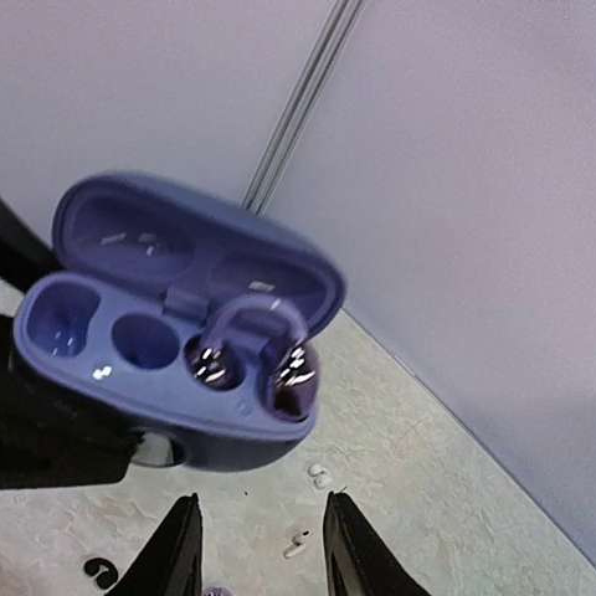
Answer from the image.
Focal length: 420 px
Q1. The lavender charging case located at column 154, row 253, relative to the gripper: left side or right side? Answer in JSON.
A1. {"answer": "left"}

